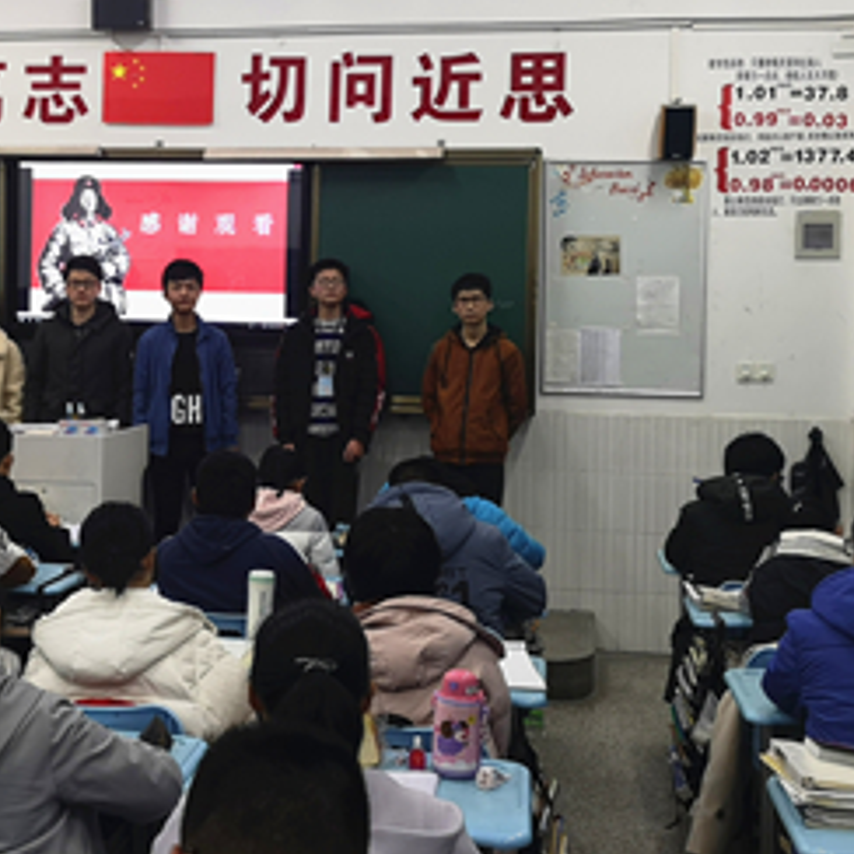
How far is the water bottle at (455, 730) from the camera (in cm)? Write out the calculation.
Edge pixels: (460, 669), (457, 778)
Physical size ≈ 21.9 cm
Size in pixels = √((460 − 457)² + (778 − 669)²) = 109 px
Focal length ≈ 1360 px
Depth = focal length × physical size ÷ size in pixels = 1360 × 21.9 ÷ 109 = 273.2 cm
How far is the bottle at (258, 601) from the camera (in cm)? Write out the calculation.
Edge pixels: (256, 569), (253, 641)
Physical size ≈ 18.1 cm
Size in pixels = √((256 − 253)² + (641 − 569)²) = 72 px
Depth = focal length × physical size ÷ size in pixels = 1360 × 18.1 ÷ 72 = 341.9 cm
